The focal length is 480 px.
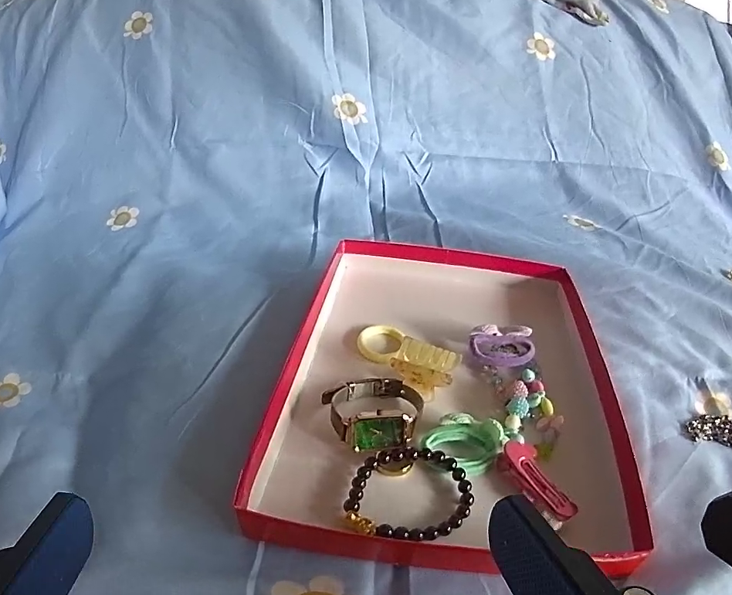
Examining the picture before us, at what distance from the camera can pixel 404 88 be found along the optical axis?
60.9 cm

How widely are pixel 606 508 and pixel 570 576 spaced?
19.4 centimetres

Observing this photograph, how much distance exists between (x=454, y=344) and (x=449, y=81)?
43.0cm

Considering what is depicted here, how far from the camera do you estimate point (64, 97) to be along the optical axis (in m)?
0.567

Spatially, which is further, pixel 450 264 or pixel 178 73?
pixel 178 73

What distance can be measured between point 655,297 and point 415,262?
0.246 meters

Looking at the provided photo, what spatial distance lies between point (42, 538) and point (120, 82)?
2.231 feet

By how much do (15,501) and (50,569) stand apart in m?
0.246

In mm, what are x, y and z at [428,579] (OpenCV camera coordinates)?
(34, 130, 196)

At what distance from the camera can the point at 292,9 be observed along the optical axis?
561 mm

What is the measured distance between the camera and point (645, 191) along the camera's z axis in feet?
1.927

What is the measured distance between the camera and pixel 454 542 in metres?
0.213

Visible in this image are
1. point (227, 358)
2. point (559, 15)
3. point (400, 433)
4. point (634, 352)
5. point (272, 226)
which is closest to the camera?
point (400, 433)

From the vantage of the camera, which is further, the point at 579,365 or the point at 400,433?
the point at 579,365

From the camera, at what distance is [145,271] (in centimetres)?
46.2

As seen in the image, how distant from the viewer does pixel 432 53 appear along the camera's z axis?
24.02 inches

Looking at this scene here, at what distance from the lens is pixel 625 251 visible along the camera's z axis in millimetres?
489

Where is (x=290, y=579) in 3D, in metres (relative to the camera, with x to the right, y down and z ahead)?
(-0.032, 0.131, 0.192)

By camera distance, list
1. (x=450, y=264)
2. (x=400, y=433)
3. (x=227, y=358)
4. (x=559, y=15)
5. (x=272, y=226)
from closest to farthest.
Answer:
(x=400, y=433) < (x=227, y=358) < (x=450, y=264) < (x=272, y=226) < (x=559, y=15)

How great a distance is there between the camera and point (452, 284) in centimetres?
42.7

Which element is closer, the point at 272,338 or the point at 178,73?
the point at 272,338

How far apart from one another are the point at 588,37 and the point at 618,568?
2.387ft

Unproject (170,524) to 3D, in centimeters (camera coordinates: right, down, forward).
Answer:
(-10.1, 11.8, 21.3)
